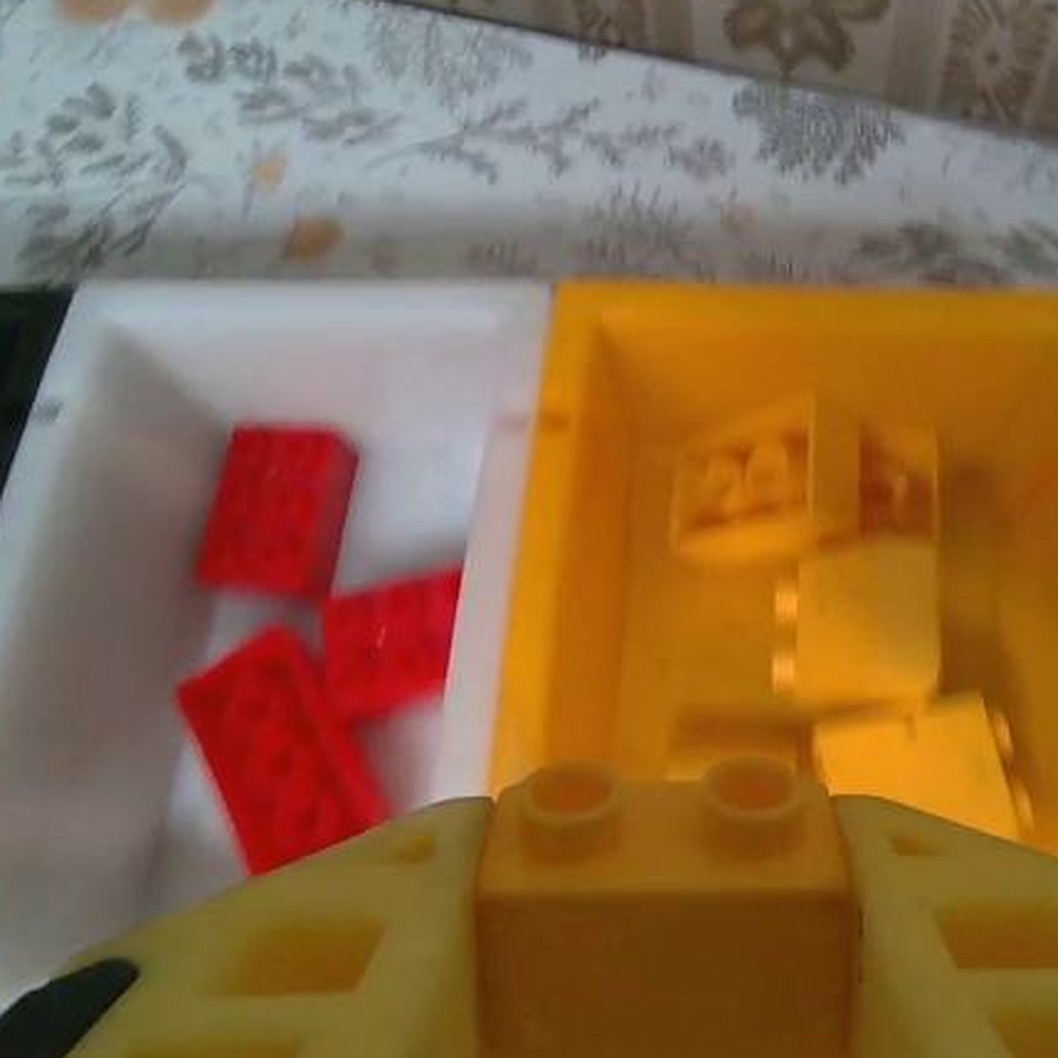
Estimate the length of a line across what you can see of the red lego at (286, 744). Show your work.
Physical span ~ 3.3 cm
Edges: (216, 780), (340, 718)
Span in the image = sqrt((340 - 216)**2 + (780 - 718)**2) = 139 px
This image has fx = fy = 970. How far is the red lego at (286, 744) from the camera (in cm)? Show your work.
Distance from the camera = focal length * physical span / span in the image = 970 * 3.3 / 139 = 23.0 cm
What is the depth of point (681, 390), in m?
0.24
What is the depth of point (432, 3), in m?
0.39
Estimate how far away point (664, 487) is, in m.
0.26
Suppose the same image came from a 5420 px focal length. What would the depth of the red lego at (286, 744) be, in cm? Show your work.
Distance from the camera = focal length * physical span / span in the image = 5420 * 3.3 / 139 = 128.7 cm
